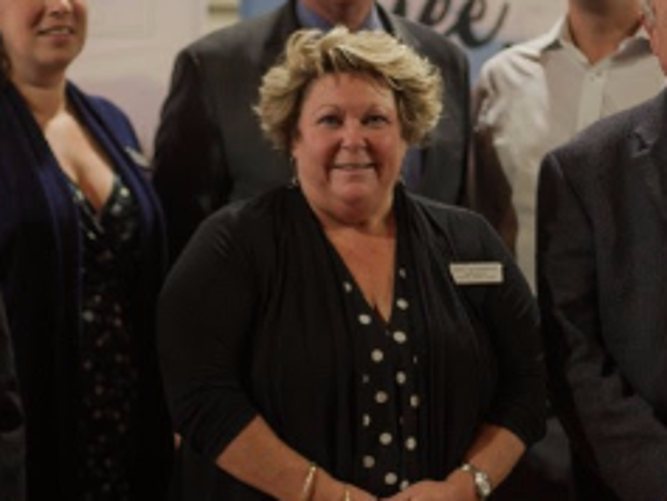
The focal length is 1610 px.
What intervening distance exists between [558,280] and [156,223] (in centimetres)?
82

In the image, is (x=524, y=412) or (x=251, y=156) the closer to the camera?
(x=524, y=412)

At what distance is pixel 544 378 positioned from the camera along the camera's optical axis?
8.29ft

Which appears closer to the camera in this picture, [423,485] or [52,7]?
[423,485]

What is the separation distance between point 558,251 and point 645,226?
156 millimetres

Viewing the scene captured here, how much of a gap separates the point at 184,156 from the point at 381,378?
828 millimetres

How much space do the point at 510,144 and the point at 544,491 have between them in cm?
67

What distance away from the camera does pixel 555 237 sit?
259 centimetres

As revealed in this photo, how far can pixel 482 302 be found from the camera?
247cm

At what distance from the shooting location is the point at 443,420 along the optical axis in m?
2.39

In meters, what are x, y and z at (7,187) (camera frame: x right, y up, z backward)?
(-0.57, 0.11, -2.87)

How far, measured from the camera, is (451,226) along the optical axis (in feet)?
8.24

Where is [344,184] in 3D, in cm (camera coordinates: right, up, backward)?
(2, 10, -241)

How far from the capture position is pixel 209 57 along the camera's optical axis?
3.03m

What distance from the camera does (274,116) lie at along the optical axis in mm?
2498

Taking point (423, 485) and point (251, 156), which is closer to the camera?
point (423, 485)

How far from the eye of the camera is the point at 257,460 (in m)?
2.31

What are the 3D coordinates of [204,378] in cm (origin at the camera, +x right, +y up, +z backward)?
(-19, -19, -236)

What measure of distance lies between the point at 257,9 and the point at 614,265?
1.71 metres

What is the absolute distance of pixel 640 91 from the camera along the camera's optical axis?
3.02 meters

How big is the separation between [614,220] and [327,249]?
1.54 feet
